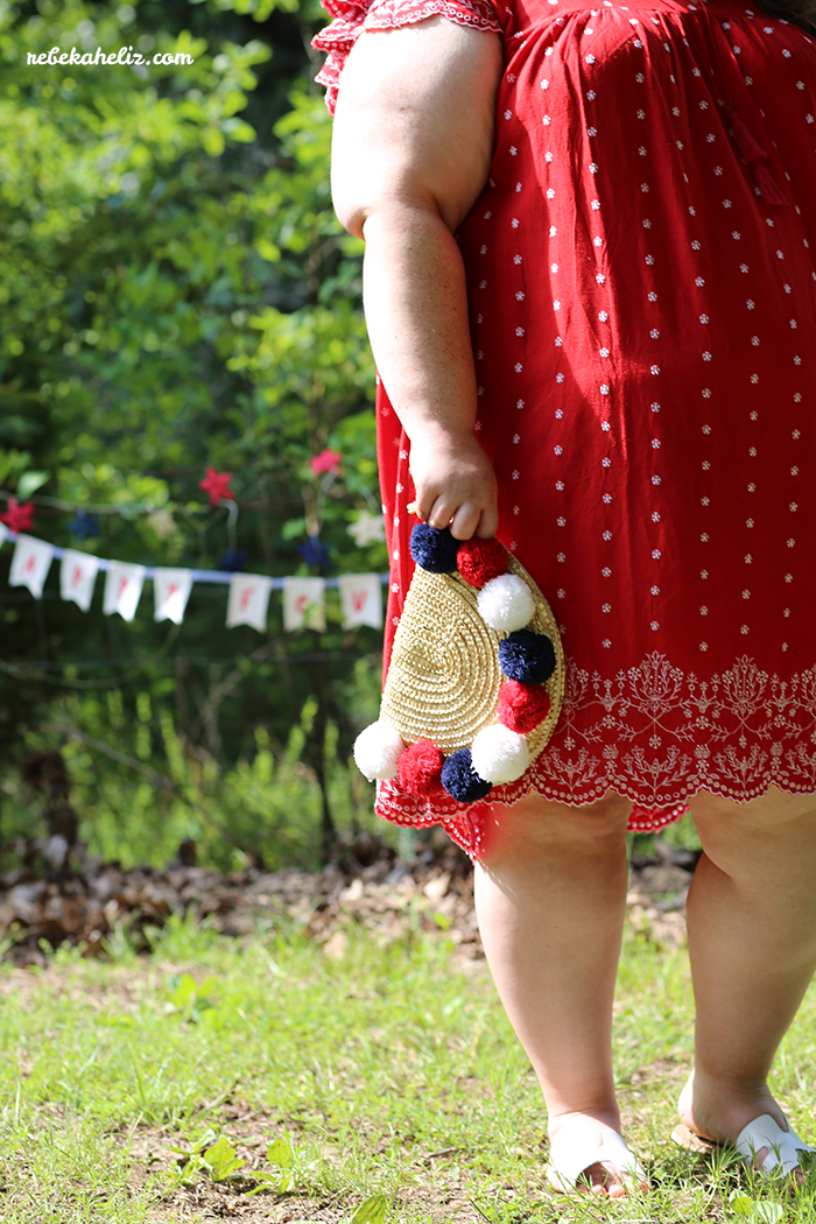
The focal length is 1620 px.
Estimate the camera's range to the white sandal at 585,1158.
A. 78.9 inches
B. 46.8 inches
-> A
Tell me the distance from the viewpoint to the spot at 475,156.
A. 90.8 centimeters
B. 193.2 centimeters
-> B
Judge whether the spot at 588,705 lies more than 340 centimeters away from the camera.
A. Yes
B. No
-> B
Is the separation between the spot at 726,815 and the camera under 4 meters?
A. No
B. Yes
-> B
